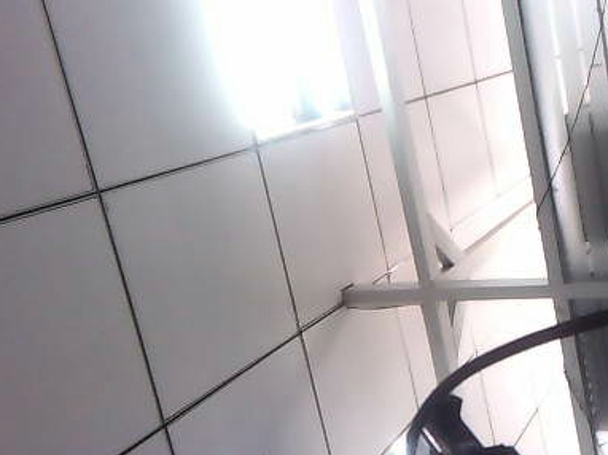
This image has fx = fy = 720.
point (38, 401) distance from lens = 1.45 meters
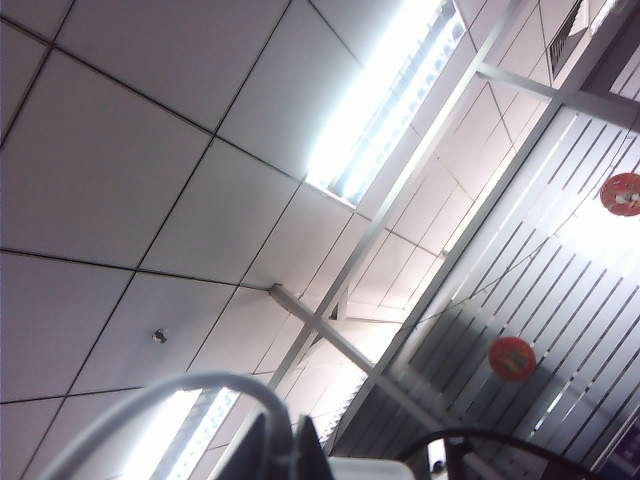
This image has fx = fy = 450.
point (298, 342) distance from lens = 2.16 meters
